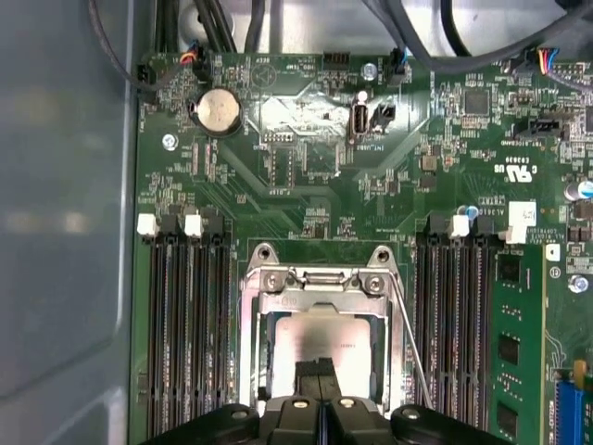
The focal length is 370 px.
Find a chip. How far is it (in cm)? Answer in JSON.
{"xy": [476, 102], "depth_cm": 17.4}
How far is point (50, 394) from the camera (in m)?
0.121
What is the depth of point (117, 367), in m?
0.165
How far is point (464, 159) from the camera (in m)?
0.174
